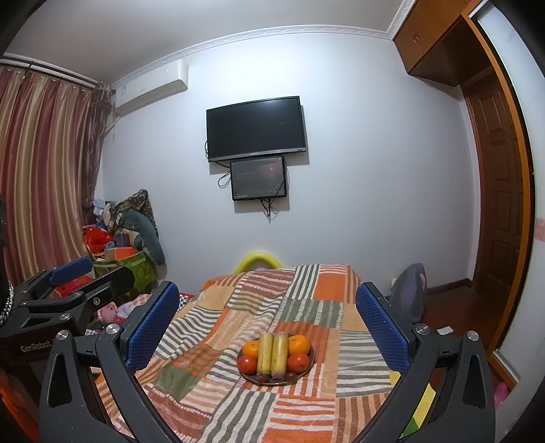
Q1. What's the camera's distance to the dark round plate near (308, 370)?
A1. around 34.3 cm

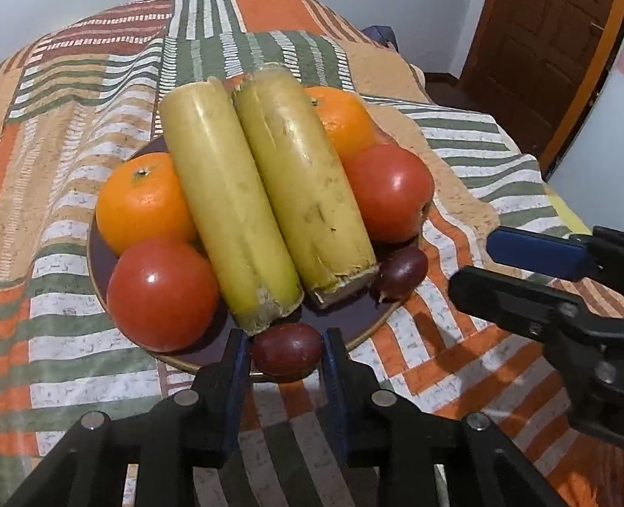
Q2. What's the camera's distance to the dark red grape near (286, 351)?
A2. around 11.5 cm

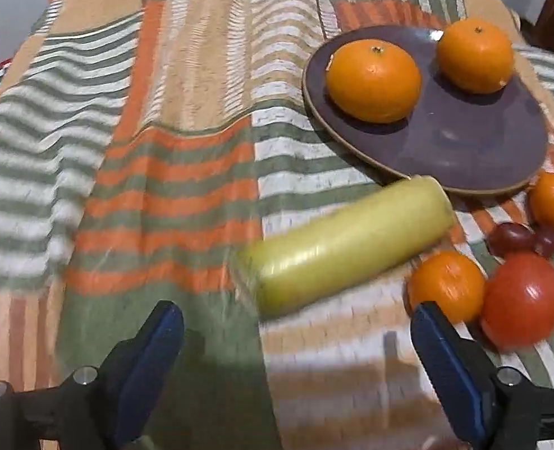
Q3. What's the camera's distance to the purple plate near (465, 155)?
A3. around 20.9 cm

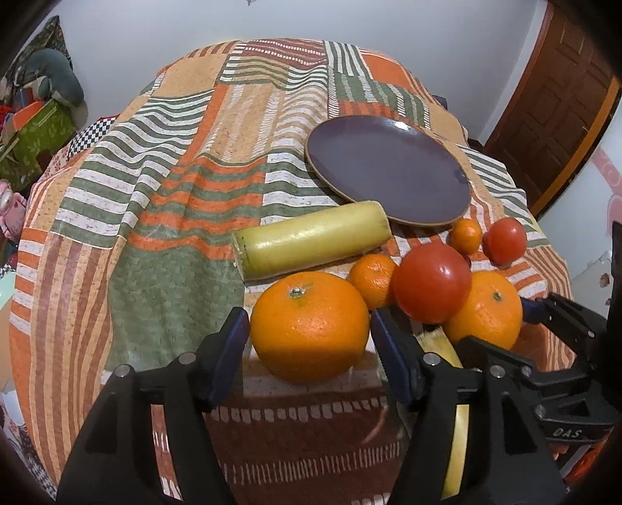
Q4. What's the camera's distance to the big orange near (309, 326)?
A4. around 9.7 cm

